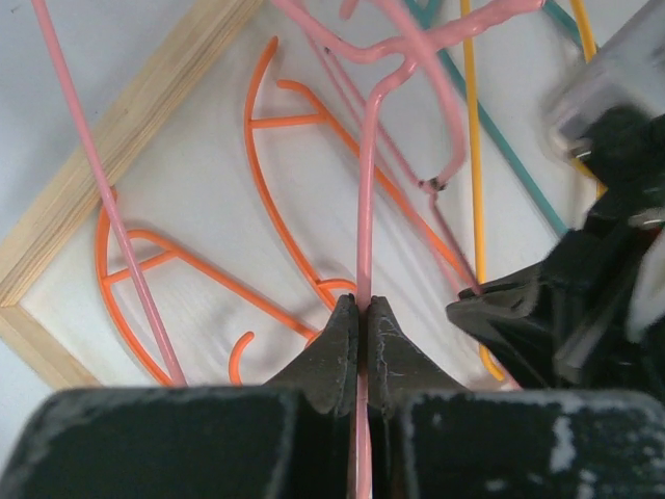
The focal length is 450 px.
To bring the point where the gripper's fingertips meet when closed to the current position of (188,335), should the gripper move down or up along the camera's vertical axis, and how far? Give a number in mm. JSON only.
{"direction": "down", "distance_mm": 49}

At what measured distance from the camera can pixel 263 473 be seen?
0.101 ft

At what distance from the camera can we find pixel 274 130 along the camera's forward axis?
35.2 centimetres

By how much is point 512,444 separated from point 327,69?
1.151 ft

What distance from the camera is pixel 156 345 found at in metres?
0.366

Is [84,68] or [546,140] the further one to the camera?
[84,68]

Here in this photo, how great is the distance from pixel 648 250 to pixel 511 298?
0.227 feet

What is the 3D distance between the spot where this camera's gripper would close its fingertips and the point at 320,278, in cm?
19.5

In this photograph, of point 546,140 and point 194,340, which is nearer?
point 546,140

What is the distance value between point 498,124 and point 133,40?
300 millimetres

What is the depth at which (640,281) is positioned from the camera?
0.420 ft

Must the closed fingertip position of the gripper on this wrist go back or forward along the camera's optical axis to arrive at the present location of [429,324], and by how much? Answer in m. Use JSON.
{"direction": "forward", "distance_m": 0.179}

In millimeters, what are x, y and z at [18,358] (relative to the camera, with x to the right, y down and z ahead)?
(-258, 90, 387)

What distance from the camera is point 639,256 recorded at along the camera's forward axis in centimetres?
13.2

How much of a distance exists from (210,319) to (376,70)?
232 mm

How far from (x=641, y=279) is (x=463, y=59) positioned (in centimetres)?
25.0

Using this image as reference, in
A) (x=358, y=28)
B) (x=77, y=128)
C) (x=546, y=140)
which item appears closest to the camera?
(x=546, y=140)

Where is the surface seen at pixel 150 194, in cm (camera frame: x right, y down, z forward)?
(-14.5, -4.4, 37.0)

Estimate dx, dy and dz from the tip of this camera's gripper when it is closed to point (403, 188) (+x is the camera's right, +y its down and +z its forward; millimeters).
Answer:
(43, -64, 184)

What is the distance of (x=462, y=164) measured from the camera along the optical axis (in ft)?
1.070

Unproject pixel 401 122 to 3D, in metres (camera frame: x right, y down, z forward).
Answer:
(0.053, -0.096, 0.335)

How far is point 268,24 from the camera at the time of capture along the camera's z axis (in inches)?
13.97

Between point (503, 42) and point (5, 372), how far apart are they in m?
0.477

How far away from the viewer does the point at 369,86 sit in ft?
1.113

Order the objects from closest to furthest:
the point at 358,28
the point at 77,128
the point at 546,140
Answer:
the point at 546,140 < the point at 358,28 < the point at 77,128

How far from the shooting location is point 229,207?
0.358m
